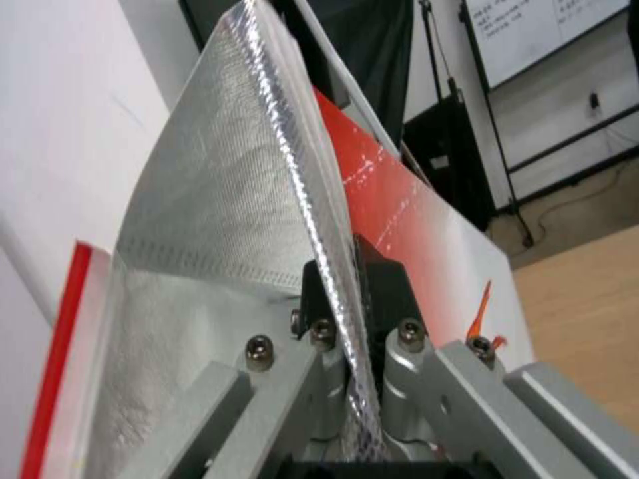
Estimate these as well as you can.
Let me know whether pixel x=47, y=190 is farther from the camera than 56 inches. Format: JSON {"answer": false}
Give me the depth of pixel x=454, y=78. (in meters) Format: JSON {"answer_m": 2.401}
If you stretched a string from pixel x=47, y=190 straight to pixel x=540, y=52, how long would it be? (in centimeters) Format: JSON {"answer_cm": 256.5}
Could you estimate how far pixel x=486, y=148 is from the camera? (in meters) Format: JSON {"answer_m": 2.477}
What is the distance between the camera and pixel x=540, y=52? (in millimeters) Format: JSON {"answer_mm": 1994}
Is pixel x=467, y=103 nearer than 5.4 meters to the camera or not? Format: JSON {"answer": true}
